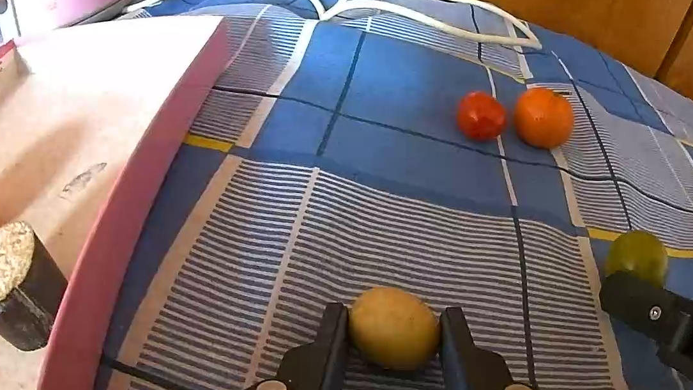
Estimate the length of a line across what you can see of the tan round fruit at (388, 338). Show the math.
Actual size ~ 2.3 cm
Edge pixels: (376, 363), (410, 294)
Size in pixels = sqrt((410 - 376)**2 + (363 - 294)**2) = 77 px
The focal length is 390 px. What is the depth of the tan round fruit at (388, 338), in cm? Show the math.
Depth = focal length * actual size / size in pixels = 390 * 2.3 / 77 = 11.6 cm
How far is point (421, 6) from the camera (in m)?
0.336
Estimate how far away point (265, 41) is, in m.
0.235
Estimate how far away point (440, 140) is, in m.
0.209
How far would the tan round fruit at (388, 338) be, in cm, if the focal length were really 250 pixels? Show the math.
Depth = focal length * actual size / size in pixels = 250 * 2.3 / 77 = 7.5 cm
